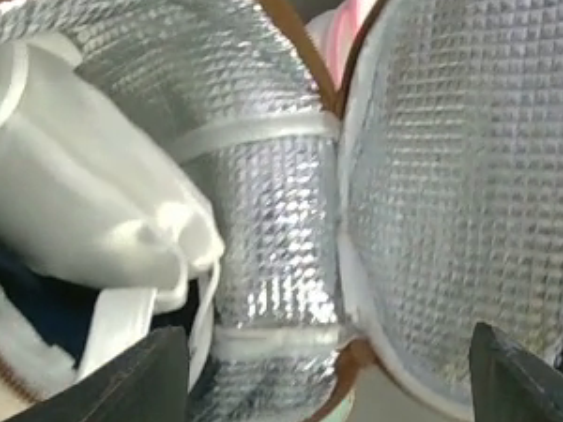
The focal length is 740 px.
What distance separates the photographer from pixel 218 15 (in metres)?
0.269

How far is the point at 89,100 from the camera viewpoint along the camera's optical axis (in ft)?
0.866

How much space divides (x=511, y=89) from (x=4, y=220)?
0.577 ft

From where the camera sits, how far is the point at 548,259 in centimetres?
21.3

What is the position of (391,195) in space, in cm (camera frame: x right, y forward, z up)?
(4.1, 27.0, 0.5)

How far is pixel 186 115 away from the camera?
29.9cm

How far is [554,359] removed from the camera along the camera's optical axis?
0.209 m

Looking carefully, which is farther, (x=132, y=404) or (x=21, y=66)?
(x=21, y=66)

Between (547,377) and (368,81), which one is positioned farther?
(368,81)

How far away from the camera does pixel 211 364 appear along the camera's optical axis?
289mm

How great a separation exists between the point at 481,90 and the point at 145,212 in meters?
0.120

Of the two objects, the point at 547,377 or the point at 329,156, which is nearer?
the point at 547,377

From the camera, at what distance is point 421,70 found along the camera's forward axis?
0.254 meters

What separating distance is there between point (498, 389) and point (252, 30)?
7.36 inches

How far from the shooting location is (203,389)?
284 mm

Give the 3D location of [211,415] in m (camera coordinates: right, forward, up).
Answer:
(-0.026, 0.274, -0.077)

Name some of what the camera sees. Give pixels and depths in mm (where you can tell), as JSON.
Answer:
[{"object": "bra", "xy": [21, 278]}, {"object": "white cloth", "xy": [77, 175], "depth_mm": 252}]

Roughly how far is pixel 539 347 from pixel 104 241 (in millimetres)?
148
